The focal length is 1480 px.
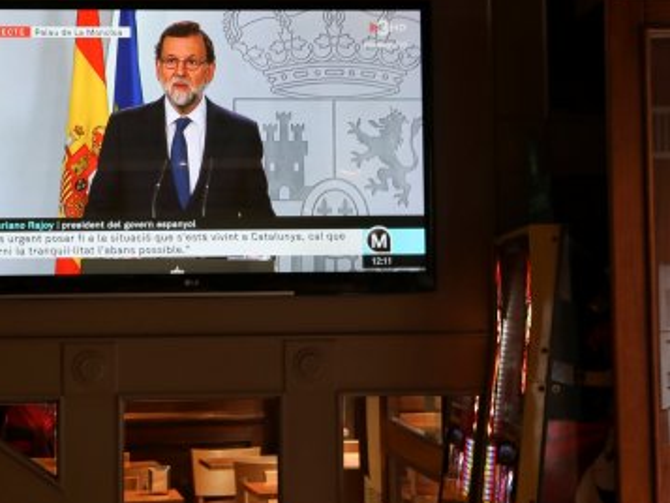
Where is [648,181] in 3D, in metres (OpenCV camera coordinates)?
(1.12, -0.25, 5.30)

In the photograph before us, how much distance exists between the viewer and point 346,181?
19.4 feet

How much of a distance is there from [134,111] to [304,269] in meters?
0.92

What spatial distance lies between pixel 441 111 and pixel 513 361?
1.11 meters

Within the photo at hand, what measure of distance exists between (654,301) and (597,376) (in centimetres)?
33

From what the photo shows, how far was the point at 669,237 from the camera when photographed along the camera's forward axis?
17.5 ft

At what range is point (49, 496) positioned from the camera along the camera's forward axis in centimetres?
574

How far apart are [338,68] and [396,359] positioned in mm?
1189

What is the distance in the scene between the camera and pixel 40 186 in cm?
575

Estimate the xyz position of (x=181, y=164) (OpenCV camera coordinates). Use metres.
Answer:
(-0.61, -0.35, 5.85)

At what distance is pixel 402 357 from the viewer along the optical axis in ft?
19.5

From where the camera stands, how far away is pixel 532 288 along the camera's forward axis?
5.31 meters

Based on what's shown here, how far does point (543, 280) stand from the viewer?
5.27 meters

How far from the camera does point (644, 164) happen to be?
5.32 meters

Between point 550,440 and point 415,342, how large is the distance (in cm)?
89

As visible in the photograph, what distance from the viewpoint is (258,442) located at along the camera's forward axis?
5908mm

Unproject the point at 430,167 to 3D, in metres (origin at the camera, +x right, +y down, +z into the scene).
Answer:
(0.38, -0.34, 5.94)

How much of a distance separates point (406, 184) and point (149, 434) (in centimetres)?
143
